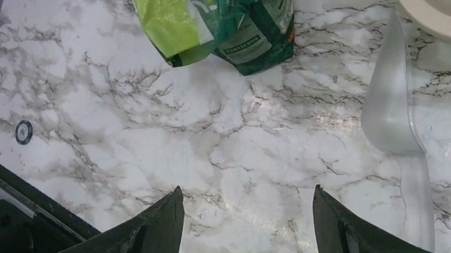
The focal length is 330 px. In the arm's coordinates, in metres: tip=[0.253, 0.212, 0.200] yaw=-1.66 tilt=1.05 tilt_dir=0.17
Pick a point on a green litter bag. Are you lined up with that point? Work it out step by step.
Green litter bag: at (222, 4)
Going straight down, the gripper lands at: (334, 195)
Error right in the image ≈ -0.041 m
Error up in the image ≈ 0.130 m
Image right, in the arm's axes = (cos(yaw), sin(yaw)) = (cos(-1.66), sin(-1.66)) = (-0.089, -0.996)
Image up, in the arm's axes = (-sin(yaw), cos(yaw)) = (0.996, -0.089)
Move = error right × image right + error up × image up = -0.041 × (-0.089, -0.996) + 0.130 × (0.996, -0.089) = (0.133, 0.029) m
Goal = tip + move = (0.253, 0.212) + (0.133, 0.029) = (0.386, 0.241) m
Distance to move = √(0.133² + 0.029²) = 0.136 m
Lined up (within 0.02 m)? 0.136 ≥ 0.02, so no
